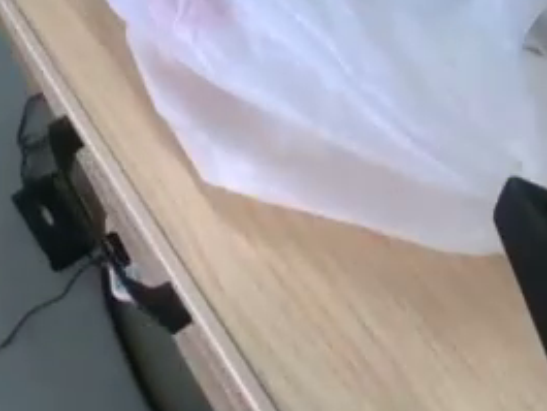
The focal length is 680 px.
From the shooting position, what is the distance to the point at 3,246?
1213mm

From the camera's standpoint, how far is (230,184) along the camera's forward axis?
189 mm

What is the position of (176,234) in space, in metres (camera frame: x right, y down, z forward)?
(-0.029, 0.009, 0.196)

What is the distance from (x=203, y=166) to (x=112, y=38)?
0.240 ft

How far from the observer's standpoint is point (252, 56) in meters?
0.17

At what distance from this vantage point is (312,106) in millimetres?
165

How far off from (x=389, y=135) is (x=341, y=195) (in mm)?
22

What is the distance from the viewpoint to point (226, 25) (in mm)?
172

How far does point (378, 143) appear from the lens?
0.529ft

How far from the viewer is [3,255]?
3.947ft

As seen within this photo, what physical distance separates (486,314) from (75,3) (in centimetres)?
17.6

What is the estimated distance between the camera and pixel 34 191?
123.5cm

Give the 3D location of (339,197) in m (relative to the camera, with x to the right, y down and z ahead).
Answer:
(0.016, -0.002, 0.175)

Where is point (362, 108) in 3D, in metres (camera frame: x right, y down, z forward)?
(0.019, -0.022, 0.159)

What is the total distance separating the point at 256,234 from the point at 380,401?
0.06m

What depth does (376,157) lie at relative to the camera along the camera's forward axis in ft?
0.54

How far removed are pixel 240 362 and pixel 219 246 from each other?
0.113 feet
